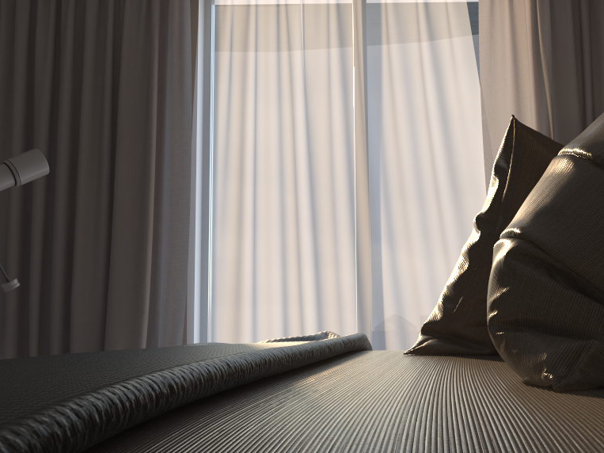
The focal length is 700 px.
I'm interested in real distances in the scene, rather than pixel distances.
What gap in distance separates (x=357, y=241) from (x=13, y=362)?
2.53 m

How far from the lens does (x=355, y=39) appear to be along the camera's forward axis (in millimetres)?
3501

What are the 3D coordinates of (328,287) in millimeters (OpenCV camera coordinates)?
(130, 290, 3329)

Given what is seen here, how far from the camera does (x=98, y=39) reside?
11.8 ft

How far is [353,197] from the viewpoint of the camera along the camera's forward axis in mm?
3414

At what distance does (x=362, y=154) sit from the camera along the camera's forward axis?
3.42 meters

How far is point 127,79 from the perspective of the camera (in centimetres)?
348

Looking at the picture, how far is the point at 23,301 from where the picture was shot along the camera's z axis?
3421 millimetres

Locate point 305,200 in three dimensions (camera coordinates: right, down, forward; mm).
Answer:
(18, -129, 3500)

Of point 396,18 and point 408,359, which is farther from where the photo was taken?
point 396,18

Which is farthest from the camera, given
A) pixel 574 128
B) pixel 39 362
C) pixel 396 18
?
pixel 396 18

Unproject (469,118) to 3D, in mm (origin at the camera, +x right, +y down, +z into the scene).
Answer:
(844, -543, 3463)

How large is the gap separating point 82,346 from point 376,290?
1.39 metres

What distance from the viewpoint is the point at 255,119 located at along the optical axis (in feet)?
11.6

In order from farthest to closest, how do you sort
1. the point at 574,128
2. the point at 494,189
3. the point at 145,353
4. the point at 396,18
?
the point at 396,18, the point at 574,128, the point at 494,189, the point at 145,353

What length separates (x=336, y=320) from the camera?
332 centimetres

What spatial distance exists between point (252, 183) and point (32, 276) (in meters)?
1.13

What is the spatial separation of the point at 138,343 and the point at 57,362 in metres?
2.40

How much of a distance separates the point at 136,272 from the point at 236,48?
3.97ft

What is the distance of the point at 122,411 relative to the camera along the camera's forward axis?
404 millimetres

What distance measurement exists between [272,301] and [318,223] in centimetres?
44

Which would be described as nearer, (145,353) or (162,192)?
(145,353)

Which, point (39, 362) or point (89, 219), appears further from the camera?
point (89, 219)
